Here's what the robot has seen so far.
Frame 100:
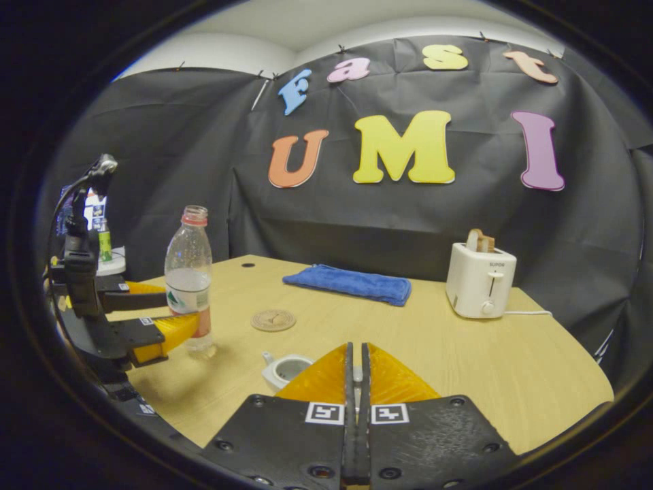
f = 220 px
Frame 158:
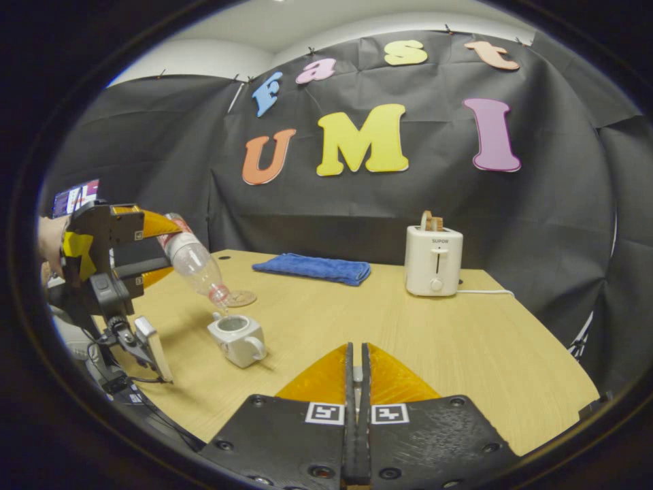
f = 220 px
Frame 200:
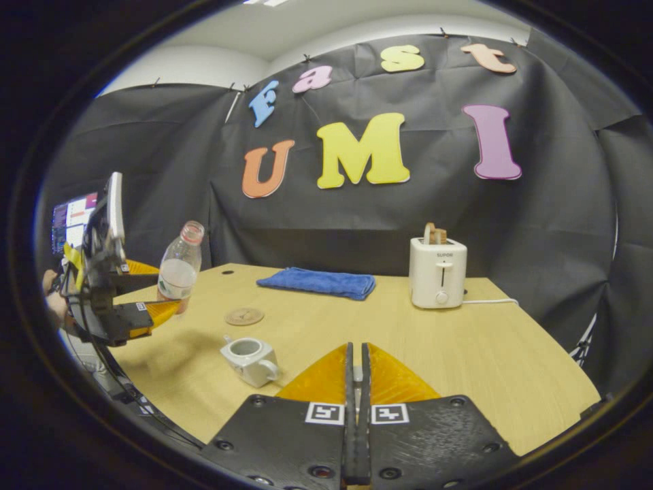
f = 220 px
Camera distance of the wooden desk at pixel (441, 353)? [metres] 0.269
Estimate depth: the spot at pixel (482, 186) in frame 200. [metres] 0.490
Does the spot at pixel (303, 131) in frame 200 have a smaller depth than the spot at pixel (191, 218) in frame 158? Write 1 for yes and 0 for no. 1
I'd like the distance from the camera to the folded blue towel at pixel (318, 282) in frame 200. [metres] 0.641
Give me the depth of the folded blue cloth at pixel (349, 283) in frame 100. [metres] 0.586
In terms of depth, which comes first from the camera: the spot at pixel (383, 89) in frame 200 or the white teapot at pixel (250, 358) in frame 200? white teapot at pixel (250, 358) in frame 200
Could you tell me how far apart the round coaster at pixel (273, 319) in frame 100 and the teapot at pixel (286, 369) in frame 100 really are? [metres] 0.217
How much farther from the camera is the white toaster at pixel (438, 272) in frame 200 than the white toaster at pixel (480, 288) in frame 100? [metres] 0.064
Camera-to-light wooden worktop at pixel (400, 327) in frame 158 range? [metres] 0.334
